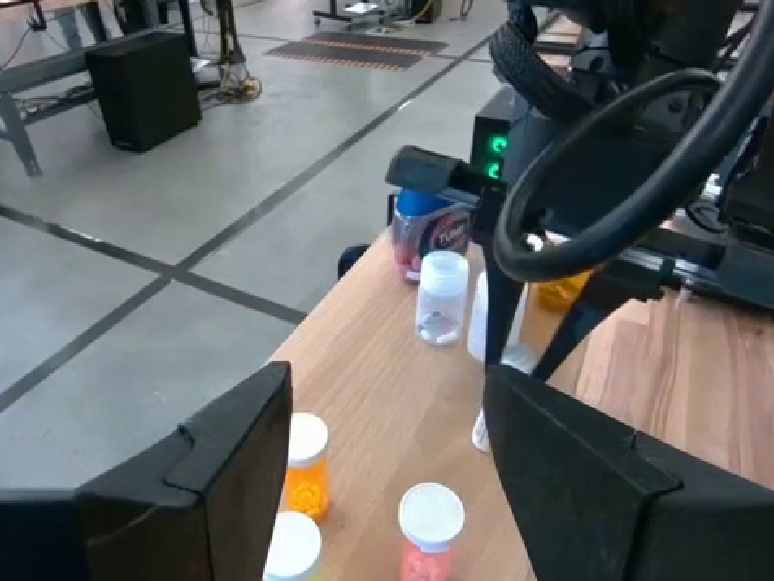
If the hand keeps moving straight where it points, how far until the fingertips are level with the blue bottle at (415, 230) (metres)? The blue bottle at (415, 230) lies ahead of the gripper tips, along the gripper axis, by 0.299 metres.
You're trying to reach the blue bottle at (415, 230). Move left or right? Aligning the TCP with the blue bottle at (415, 230) requires a shift to the right.
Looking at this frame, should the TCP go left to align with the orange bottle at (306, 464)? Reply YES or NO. YES
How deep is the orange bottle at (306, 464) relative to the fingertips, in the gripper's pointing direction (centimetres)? For the fingertips to be even with the orange bottle at (306, 464), the arm must advance 10.2 centimetres.
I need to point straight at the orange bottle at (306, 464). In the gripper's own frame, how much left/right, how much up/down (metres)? The alignment correction needed for the orange bottle at (306, 464) in the gripper frame is 0.030 metres to the left and 0.098 metres down.
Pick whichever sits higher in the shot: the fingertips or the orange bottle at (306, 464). In the shot, the fingertips appear higher than the orange bottle at (306, 464).
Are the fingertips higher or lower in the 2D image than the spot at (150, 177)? In the 2D image, the fingertips appear lower than the spot at (150, 177).
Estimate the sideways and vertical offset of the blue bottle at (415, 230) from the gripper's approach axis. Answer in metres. The in-plane displacement from the gripper axis to the blue bottle at (415, 230) amounts to 0.039 metres to the right and 0.034 metres down.
